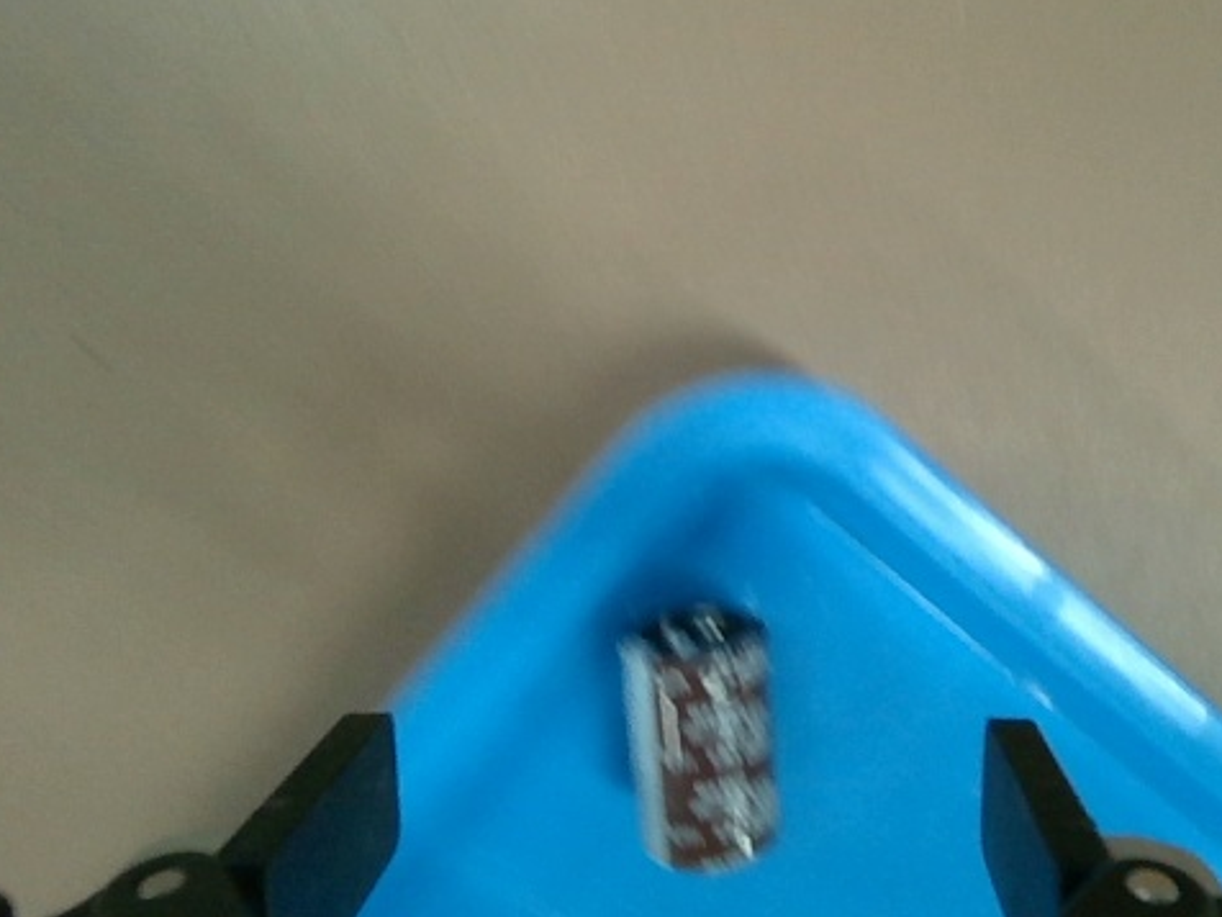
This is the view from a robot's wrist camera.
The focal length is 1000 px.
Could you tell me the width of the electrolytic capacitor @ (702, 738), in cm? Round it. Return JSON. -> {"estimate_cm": 3}
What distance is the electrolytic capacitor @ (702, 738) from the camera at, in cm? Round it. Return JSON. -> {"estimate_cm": 19}
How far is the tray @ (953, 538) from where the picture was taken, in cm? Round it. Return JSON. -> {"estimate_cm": 19}
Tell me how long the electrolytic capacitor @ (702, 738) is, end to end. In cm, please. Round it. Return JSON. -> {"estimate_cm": 5}
